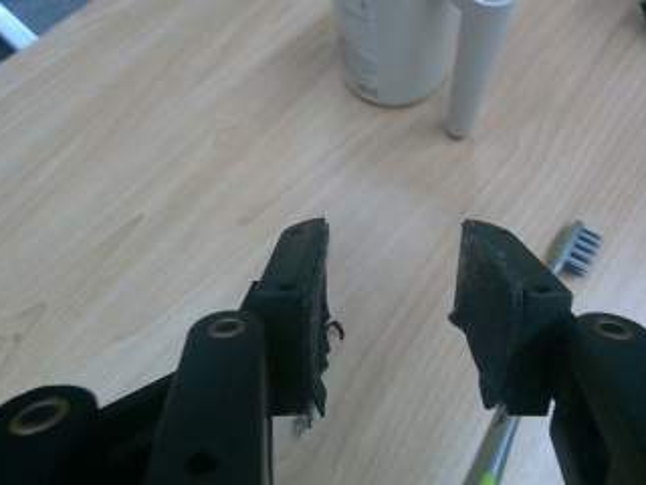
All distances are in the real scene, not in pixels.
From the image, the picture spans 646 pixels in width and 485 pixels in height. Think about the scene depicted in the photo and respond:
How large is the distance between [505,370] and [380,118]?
0.231 metres

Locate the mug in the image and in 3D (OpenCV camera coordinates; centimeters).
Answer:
(394, 51), at (4.0, -10.7, 24.2)

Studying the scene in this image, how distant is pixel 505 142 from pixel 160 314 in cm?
22.7

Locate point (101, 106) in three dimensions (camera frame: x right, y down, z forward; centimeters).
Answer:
(-15.5, -9.6, 32.0)

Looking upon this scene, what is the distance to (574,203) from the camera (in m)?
0.241

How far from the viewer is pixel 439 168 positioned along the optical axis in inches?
10.32

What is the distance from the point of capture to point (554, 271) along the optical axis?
0.217 m

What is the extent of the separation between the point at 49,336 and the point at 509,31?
35.2 cm

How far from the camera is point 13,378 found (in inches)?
9.56

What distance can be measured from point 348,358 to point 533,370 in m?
0.151

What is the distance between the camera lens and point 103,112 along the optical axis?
31.7 centimetres

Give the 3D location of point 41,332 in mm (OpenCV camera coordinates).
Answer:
(-155, 50, 252)

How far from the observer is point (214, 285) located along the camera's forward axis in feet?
0.819

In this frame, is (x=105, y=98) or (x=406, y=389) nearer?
(x=406, y=389)

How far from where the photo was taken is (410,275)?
0.774 feet

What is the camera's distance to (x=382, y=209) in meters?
0.255

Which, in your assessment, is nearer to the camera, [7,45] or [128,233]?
[128,233]
